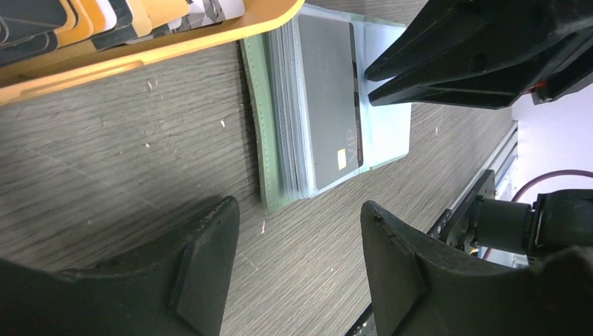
How far into the scene is the point at (27, 175), counting from the camera?
9.8cm

I want to know how far the point at (264, 310) is from the camera.
17.3cm

What's the distance to the point at (166, 313) from the camera position?
7.2cm

What's the camera's distance to the point at (479, 213)?
39.5cm

distance from the point at (107, 268) to the point at (479, 213)?
42.3cm

Relative to the camera, is the point at (516, 185) nearer than the point at (107, 268)?
Nope

